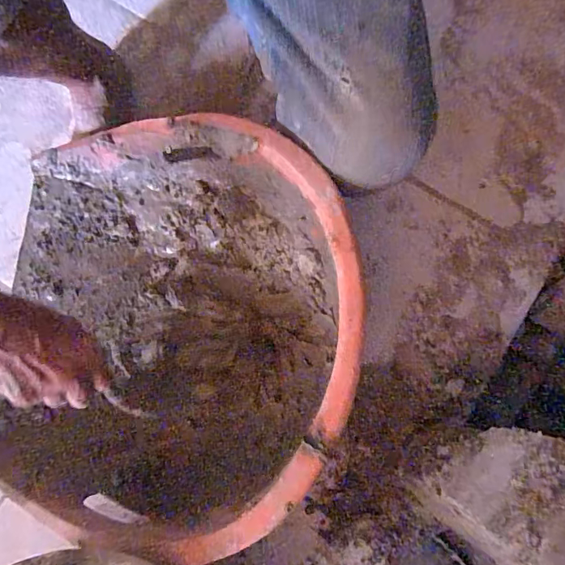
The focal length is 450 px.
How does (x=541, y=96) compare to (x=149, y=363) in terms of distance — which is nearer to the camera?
(x=149, y=363)

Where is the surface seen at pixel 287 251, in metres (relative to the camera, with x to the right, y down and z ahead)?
(0.005, -0.035, 0.519)

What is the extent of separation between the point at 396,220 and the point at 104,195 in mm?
379

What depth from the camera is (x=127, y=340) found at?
1.814 feet

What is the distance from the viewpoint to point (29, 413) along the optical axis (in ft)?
1.740

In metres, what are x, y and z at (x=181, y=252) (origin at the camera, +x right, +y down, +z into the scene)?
(-0.127, -0.038, 0.569)

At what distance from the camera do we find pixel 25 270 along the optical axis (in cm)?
56.5

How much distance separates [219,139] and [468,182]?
1.155 ft

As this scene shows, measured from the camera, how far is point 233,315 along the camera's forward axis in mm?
555

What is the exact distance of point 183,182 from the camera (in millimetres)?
553

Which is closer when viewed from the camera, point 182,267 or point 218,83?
point 182,267

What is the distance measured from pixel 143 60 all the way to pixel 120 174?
0.209m

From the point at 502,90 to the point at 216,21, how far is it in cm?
41.7

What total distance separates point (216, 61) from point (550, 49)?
48.1 cm

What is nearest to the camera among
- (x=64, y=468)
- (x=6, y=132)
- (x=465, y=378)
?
(x=64, y=468)

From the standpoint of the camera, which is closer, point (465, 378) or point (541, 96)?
point (465, 378)

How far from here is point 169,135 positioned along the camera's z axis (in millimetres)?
511

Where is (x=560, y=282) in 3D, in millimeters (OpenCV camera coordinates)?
(354, 0, 585)

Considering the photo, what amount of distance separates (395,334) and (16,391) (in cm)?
41.9

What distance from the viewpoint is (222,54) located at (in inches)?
25.81

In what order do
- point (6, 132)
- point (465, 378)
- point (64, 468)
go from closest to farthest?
point (64, 468), point (465, 378), point (6, 132)

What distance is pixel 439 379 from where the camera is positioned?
55.3cm

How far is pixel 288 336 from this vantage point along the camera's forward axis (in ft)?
1.757
